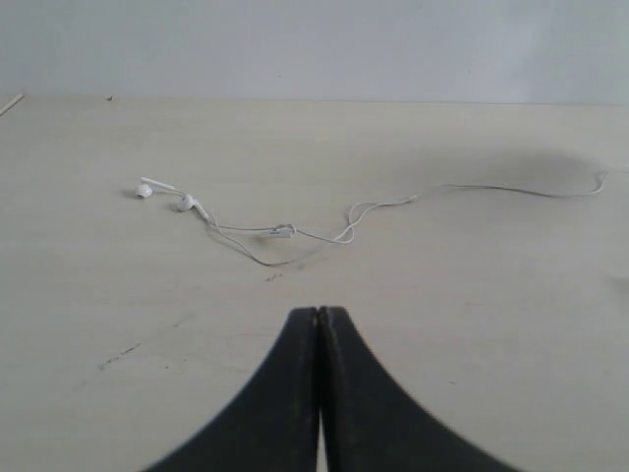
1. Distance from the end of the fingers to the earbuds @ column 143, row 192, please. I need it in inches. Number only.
15.2
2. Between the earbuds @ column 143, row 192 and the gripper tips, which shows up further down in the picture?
the gripper tips
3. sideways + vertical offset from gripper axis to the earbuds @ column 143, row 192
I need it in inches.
left 6.4, down 2.8
